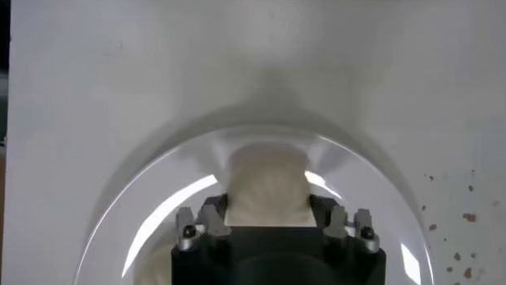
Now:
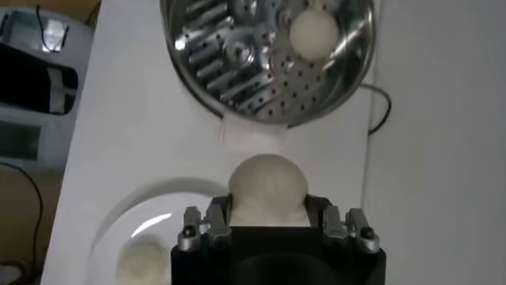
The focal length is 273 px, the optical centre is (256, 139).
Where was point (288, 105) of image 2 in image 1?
out of view
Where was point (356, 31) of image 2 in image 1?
out of view
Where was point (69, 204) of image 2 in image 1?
[31, 172]
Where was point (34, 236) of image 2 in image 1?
hidden
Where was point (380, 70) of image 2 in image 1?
out of view
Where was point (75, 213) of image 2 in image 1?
[45, 188]
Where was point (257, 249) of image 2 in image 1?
on the gripper
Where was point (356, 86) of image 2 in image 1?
out of view
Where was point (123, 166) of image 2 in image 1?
[121, 88]
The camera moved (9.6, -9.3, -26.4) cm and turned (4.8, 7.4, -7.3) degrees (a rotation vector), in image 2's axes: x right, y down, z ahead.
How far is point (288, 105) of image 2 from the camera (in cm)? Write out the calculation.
In image 1: out of view, so can't triangulate
Depth ≈ 41.9 cm
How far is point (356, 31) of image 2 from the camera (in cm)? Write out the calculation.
In image 1: out of view, so can't triangulate
Depth ≈ 40.1 cm
